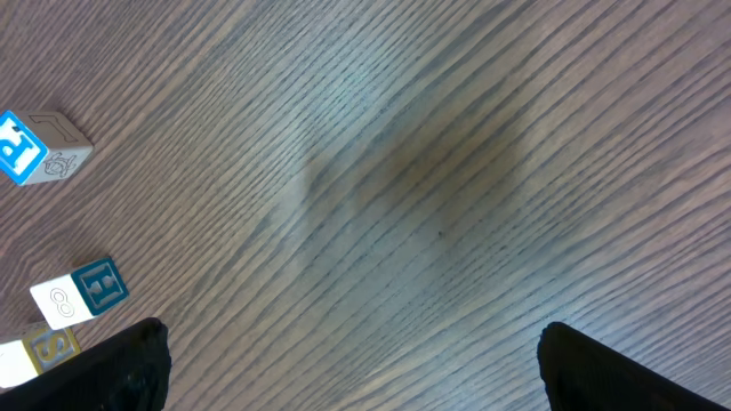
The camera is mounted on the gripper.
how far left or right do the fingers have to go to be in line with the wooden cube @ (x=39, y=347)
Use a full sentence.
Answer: The lateral shift required before the jaws line up with the wooden cube @ (x=39, y=347) is 21.2 centimetres left.
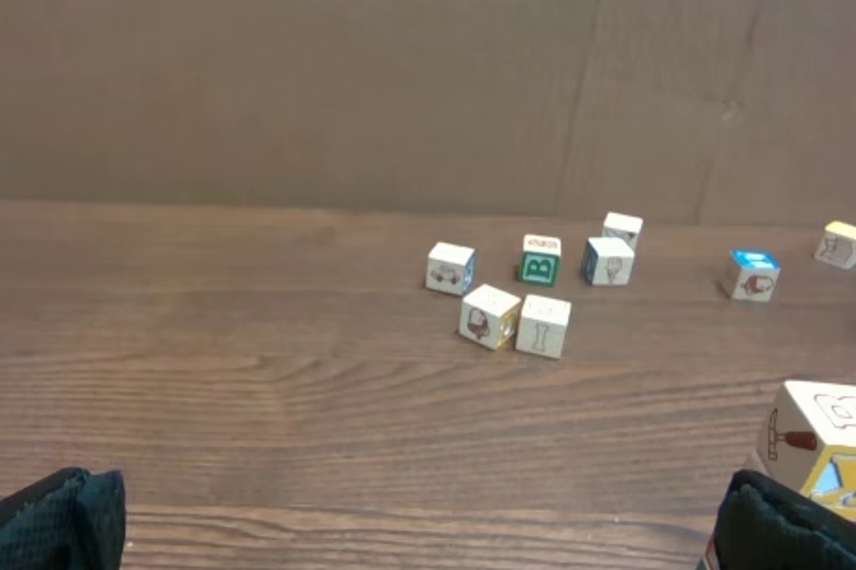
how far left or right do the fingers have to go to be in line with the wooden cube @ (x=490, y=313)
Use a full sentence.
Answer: The lateral shift required before the jaws line up with the wooden cube @ (x=490, y=313) is 6.4 centimetres right.
